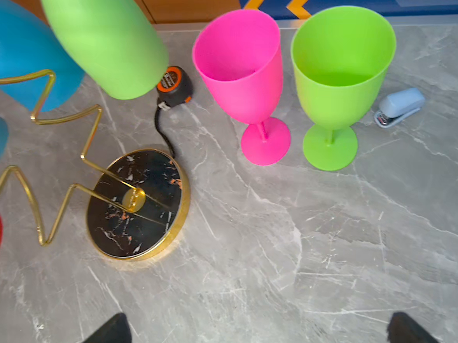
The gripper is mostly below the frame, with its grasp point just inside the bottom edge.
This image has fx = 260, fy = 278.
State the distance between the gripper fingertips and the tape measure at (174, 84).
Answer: about 15.7 inches
